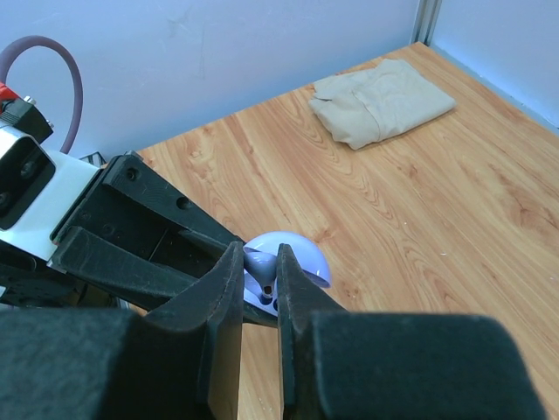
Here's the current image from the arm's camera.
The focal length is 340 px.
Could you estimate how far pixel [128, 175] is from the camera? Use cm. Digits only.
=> 19.3
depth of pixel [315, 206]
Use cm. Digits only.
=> 51.8
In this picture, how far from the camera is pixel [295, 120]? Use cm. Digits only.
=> 63.3
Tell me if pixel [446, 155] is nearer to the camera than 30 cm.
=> no
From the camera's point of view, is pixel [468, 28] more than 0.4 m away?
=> yes
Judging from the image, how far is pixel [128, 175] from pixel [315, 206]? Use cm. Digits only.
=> 35.6
